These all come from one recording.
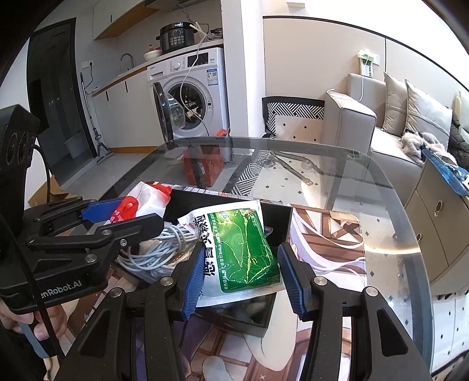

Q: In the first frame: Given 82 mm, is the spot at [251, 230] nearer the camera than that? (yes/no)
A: no
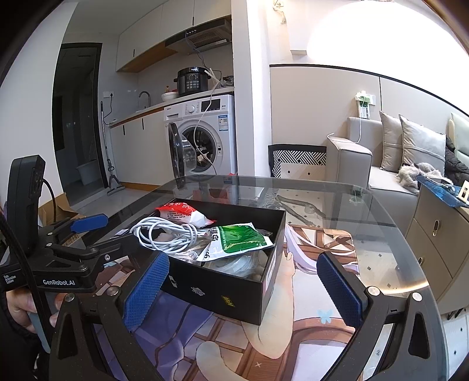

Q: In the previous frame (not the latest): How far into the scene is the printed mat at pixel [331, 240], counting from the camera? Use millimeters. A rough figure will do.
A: 229 mm
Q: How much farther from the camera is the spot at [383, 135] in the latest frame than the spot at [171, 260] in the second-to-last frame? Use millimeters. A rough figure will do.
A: 852 mm
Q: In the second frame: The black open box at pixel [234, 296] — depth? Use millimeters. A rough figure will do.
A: 141 mm
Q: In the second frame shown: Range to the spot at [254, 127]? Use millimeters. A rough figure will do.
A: 1133 mm
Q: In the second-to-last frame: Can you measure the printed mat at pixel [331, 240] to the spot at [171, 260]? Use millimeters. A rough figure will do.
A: 206 mm
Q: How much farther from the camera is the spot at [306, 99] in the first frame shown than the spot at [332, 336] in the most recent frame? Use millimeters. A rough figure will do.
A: 1148 mm
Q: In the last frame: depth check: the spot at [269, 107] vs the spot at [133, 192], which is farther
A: the spot at [133, 192]
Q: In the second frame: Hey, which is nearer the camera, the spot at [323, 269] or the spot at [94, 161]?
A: the spot at [323, 269]
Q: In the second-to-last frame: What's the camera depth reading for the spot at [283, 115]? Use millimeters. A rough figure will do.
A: 1439 mm
